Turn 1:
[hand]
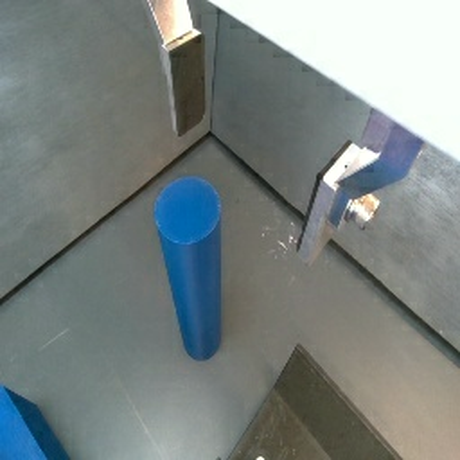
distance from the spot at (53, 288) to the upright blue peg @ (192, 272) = 22.5 cm
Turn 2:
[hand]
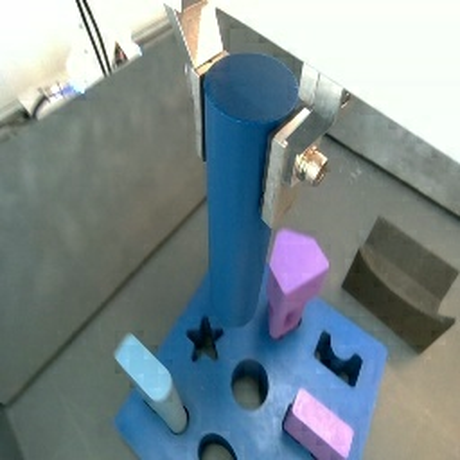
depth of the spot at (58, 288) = 38.3 cm
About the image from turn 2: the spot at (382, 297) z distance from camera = 38.0 cm
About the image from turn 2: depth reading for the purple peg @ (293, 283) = 26.1 cm
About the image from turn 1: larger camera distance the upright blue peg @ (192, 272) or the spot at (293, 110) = The spot at (293, 110)
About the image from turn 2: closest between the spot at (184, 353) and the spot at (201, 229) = The spot at (184, 353)
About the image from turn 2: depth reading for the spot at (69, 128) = 39.1 cm
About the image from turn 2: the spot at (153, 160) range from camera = 45.7 cm
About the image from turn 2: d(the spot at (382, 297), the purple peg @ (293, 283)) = 19.4 cm
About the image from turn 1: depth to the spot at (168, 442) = 24.6 cm
